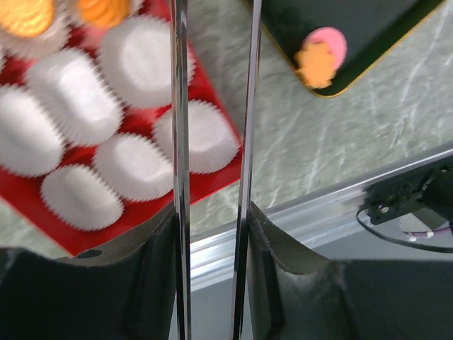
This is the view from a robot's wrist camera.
Q: If something struck the dark tray at (373, 25) on its left as seen in the photo, would the dark tray at (373, 25) move toward the edge or the middle of the frame?
Options: the edge | the middle
A: the edge
Q: If I nudge the pink round cookie at (329, 35) away from the white paper cup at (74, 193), which way does it travel in the photo, left or right?
Options: right | left
A: right
Q: Which would a vertical shutter slit moving right-to-left across the frame expose first, the white paper cup or the orange scalloped cookie at (315, 59)?
Options: the orange scalloped cookie | the white paper cup
A: the orange scalloped cookie
